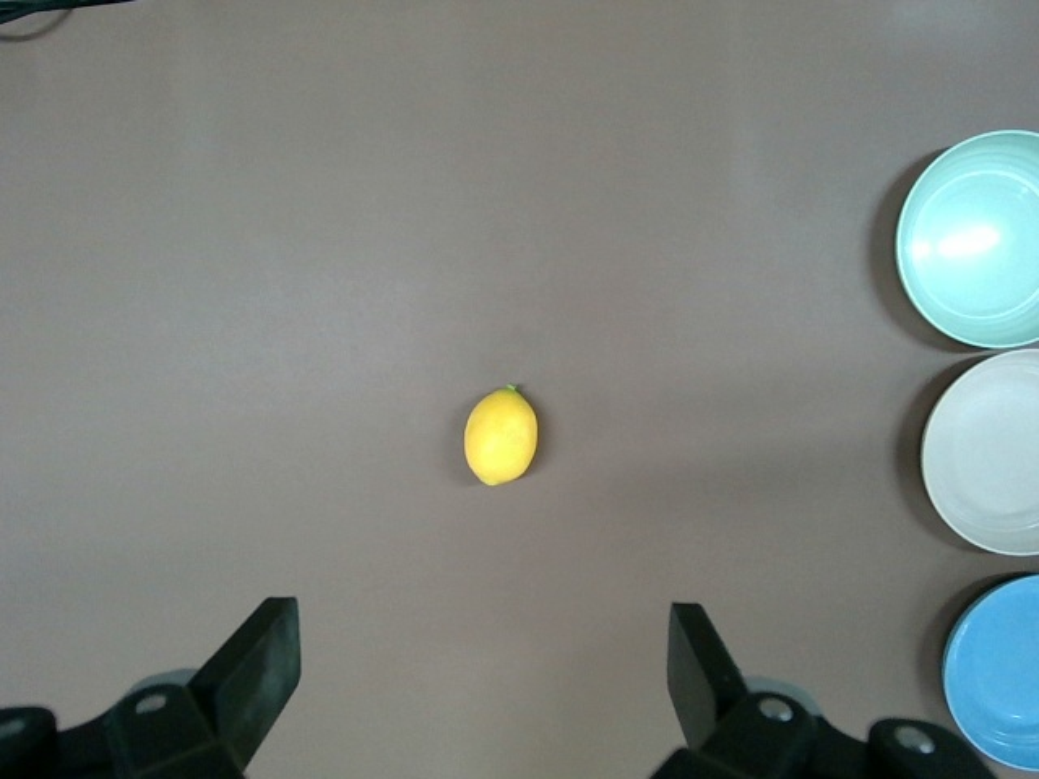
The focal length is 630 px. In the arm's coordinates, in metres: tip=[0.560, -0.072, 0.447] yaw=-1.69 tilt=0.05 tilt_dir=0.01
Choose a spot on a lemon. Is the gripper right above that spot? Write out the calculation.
Lemon: pixel (504, 422)
Where the gripper would land: (516, 450)
Gap right in the picture ≈ -0.011 m
Gap up in the picture ≈ 0.025 m
Picture right, in the arm's axes = (cos(yaw), sin(yaw)) = (cos(-1.69), sin(-1.69)) = (-0.119, -0.993)
Picture up, in the arm's axes = (-sin(yaw), cos(yaw)) = (0.993, -0.119)
Move = gap right * picture right + gap up * picture up = -0.011 * (-0.119, -0.993) + 0.025 * (0.993, -0.119) = (0.026, 0.008) m
Goal = tip + move = (0.560, -0.072) + (0.026, 0.008) = (0.586, -0.064) m
Length of the move = sqrt(0.026^2 + 0.008^2) = 0.027 m
Lined up (within 0.02 m)? 0.027 >= 0.02, so no
